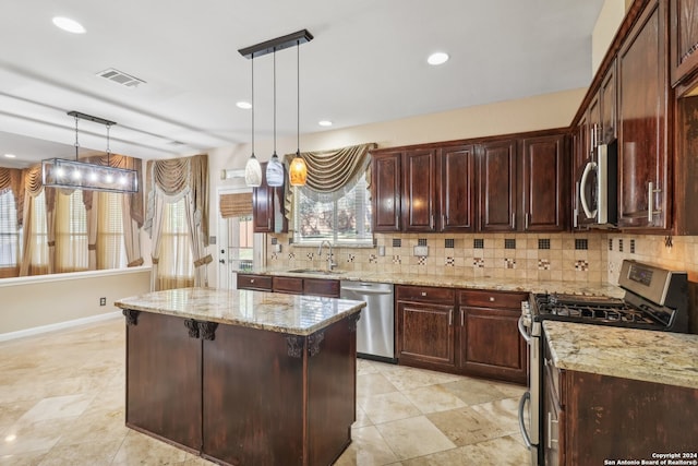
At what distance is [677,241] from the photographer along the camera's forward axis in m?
1.94

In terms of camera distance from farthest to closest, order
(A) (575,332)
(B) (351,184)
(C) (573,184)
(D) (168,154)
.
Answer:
1. (D) (168,154)
2. (B) (351,184)
3. (C) (573,184)
4. (A) (575,332)

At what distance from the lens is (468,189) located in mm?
3596

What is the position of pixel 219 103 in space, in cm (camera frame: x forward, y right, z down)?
(379, -141, -141)

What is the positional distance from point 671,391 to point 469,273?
8.89ft

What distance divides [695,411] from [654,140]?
99 cm

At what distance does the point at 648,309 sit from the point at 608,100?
1.19m

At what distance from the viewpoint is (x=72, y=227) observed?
22.6 ft

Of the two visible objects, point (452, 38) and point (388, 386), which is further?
point (388, 386)

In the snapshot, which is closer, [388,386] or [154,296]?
[154,296]

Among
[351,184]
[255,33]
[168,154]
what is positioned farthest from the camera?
[168,154]

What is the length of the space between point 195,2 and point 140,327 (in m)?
2.17

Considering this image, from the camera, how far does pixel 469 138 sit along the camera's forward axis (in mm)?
3908

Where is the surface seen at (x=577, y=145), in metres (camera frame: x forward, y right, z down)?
(2.91, 1.92, -0.73)

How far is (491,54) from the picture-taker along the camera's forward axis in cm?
277

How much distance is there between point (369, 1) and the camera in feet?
6.98

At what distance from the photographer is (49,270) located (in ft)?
23.0

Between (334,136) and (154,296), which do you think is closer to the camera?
(154,296)

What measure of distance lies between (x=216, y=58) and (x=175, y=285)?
14.5 ft

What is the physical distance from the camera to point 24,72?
303cm

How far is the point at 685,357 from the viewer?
53.6 inches

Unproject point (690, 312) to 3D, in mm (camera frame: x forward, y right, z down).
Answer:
(1713, 1686, 393)

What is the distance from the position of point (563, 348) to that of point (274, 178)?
225cm
